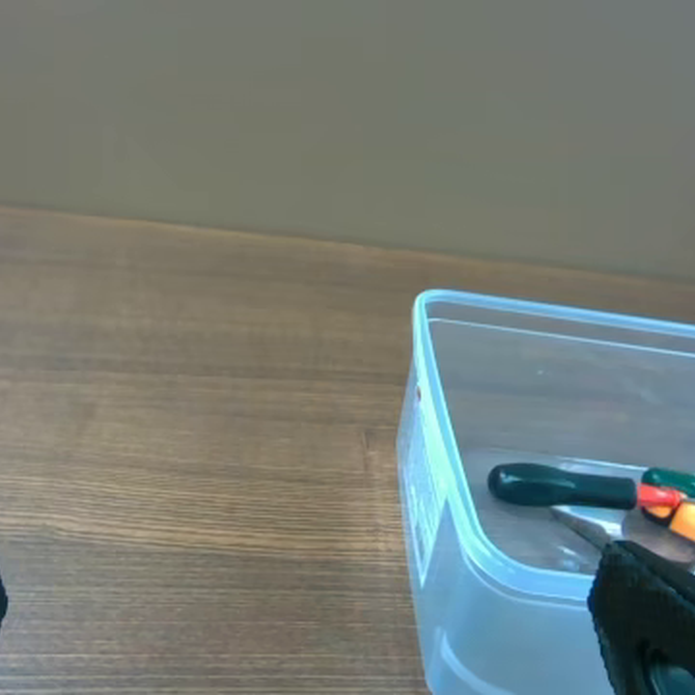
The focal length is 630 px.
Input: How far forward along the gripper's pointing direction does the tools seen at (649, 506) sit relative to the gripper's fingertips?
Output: 19.4 cm
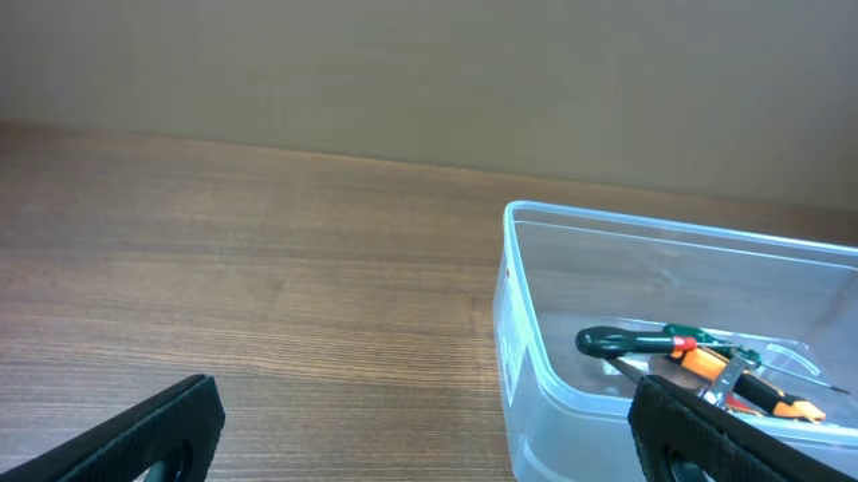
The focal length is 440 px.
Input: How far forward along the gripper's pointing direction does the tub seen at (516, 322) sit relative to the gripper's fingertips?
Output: 13.4 cm
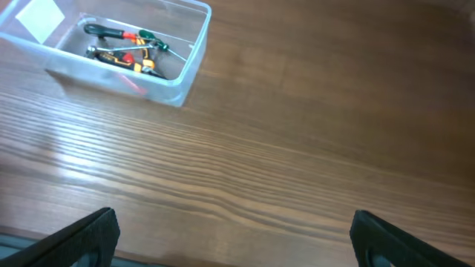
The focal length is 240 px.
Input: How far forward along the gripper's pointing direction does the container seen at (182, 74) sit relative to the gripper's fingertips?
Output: 31.0 cm
